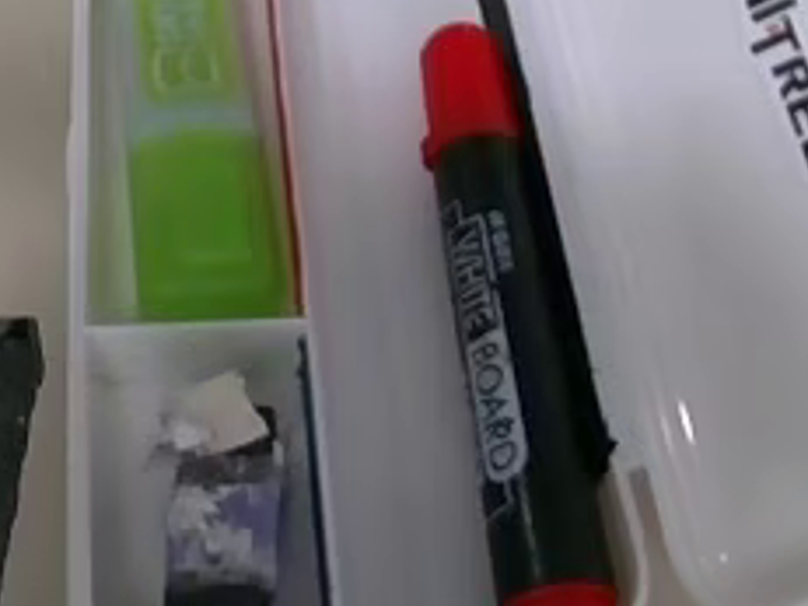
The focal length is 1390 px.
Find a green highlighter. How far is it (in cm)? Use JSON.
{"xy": [204, 215], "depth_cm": 24.1}
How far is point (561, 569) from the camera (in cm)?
20.5
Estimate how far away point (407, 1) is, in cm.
29.5
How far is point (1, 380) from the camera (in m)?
0.09
